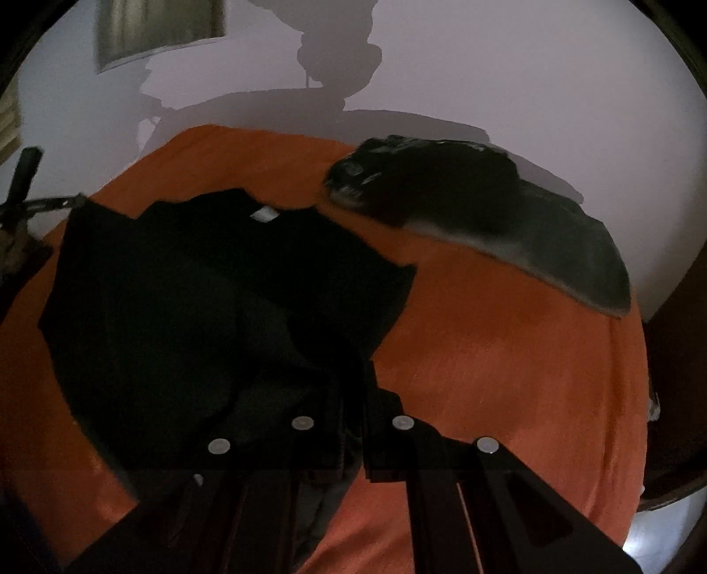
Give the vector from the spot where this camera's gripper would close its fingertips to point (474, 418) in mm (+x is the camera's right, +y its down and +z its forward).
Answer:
(129, 93, 122)

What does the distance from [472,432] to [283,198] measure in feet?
1.559

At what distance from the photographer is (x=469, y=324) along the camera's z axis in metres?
0.325

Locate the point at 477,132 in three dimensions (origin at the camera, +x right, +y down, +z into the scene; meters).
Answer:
(0.342, -0.458, 0.592)

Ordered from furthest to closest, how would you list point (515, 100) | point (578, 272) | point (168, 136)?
point (168, 136), point (515, 100), point (578, 272)

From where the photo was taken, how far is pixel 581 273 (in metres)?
0.343

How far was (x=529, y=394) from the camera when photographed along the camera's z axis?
26.5cm

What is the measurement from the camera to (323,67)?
600mm

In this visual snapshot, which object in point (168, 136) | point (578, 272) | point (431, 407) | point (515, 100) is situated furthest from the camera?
point (168, 136)

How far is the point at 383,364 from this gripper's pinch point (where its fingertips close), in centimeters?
16.2

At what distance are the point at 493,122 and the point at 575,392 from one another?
0.673m

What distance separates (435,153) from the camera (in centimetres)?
44.6

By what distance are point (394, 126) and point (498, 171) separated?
15.53 inches

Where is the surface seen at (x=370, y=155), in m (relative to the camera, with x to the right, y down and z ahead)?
(0.032, -0.255, 0.438)

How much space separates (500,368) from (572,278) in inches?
9.13

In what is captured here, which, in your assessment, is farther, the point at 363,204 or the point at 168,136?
the point at 168,136

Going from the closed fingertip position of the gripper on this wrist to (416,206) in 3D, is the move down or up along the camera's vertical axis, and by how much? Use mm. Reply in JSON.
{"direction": "up", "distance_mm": 181}

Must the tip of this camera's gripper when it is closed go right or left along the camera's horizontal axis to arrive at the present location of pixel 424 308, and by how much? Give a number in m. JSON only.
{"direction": "right", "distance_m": 0.090}

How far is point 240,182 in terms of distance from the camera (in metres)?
0.524

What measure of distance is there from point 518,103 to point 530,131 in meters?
0.085

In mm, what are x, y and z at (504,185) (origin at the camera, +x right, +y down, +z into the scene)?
(283, -209, 419)

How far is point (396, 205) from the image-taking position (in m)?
0.406

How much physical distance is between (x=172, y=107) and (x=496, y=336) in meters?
1.186

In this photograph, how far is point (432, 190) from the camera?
413mm

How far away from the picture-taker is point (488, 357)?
0.297 meters

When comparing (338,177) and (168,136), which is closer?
(338,177)

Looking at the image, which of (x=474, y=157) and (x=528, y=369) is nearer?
(x=528, y=369)
